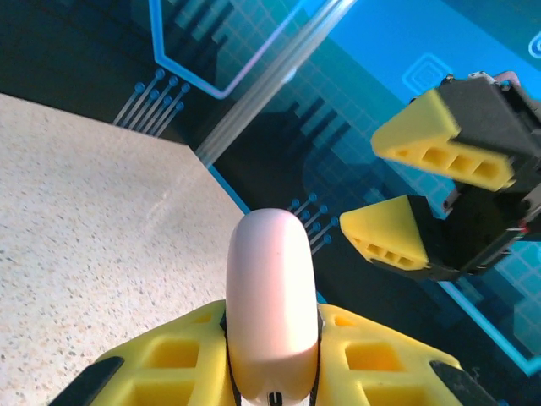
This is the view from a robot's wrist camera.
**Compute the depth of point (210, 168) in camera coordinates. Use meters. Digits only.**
0.849

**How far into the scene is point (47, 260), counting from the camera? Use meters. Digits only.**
0.298

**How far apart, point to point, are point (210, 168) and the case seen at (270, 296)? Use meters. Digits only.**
0.805

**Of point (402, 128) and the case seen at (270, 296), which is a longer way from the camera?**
point (402, 128)

